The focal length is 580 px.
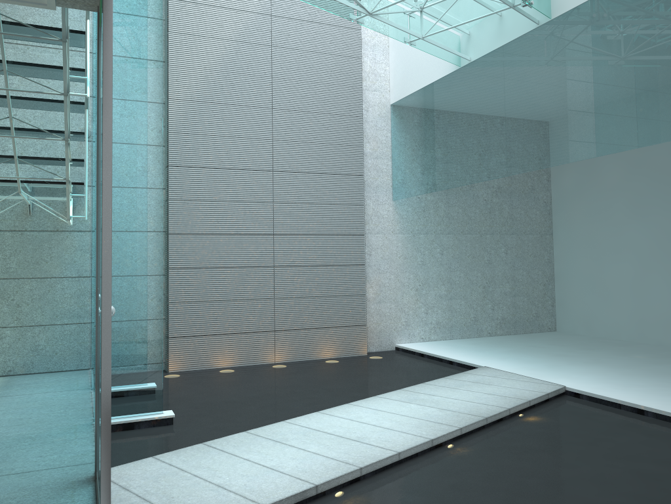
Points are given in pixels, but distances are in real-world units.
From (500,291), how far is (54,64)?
5.29 metres

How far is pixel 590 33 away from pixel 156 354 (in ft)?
11.5

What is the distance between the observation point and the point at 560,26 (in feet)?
13.7

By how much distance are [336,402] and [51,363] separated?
263 centimetres

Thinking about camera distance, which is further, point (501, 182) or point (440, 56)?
point (501, 182)

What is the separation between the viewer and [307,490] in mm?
2310

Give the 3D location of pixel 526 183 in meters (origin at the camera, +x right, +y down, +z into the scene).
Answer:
(2.37, -0.60, 7.20)

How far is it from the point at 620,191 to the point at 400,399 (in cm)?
407

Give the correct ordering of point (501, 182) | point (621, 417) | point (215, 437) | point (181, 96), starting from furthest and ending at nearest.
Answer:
point (501, 182)
point (181, 96)
point (621, 417)
point (215, 437)

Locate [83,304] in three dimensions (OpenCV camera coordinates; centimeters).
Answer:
(-221, 63, 510)

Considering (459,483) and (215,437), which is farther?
(215,437)

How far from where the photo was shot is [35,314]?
4.95 m

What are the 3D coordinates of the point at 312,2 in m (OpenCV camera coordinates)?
(-0.15, -1.56, 3.95)

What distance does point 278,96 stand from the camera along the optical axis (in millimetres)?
5754

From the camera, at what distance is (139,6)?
142 inches

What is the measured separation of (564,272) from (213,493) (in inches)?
232

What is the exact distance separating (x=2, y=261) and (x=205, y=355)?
1882 millimetres

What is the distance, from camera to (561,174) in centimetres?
720

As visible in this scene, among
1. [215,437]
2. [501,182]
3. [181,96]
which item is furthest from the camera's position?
[501,182]

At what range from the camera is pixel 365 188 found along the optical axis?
629 cm

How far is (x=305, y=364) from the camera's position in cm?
551

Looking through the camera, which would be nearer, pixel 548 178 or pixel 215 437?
pixel 215 437

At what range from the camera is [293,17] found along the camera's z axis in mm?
5866
